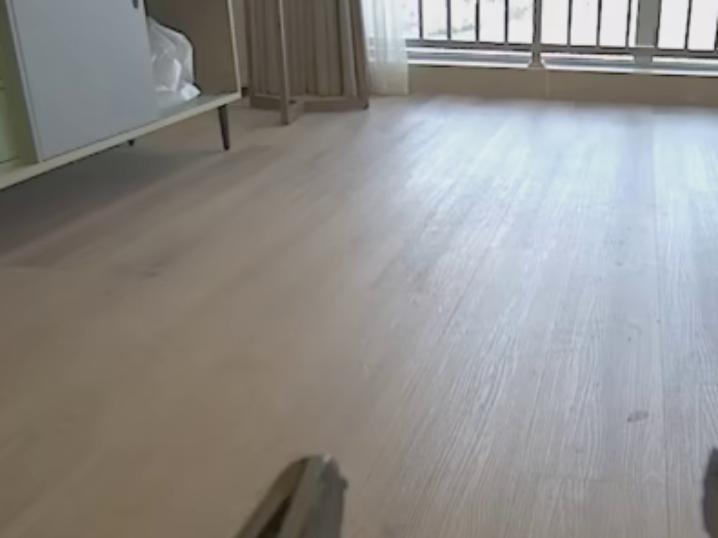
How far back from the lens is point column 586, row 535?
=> 0.96m.
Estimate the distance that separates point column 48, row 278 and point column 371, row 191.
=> 0.81m.
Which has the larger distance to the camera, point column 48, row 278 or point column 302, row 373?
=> Point column 48, row 278.
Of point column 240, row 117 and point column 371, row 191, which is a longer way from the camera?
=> Point column 240, row 117.
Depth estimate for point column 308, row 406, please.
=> 1.29m.
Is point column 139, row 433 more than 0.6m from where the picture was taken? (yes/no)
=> Yes.
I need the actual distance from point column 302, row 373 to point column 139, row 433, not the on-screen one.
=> 0.25m.
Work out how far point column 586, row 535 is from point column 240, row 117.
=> 2.56m.
